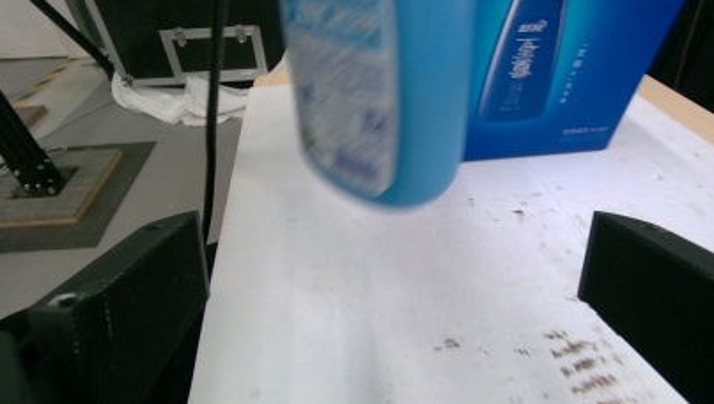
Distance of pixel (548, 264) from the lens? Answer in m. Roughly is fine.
around 0.29 meters
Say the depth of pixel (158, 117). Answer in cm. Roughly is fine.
around 182 centimeters
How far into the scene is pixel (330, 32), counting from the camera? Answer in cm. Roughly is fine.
around 13 centimeters
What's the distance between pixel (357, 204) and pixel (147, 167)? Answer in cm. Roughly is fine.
around 144 centimeters
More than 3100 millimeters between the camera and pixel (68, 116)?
no
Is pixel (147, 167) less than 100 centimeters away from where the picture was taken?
no
